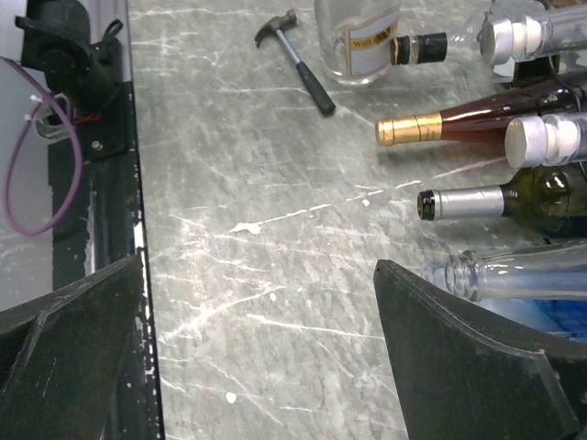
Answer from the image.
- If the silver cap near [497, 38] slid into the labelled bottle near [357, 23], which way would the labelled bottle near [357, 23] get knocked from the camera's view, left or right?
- left
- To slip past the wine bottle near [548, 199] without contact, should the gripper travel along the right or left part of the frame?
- left
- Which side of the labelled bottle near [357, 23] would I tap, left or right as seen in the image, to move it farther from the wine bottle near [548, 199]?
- right
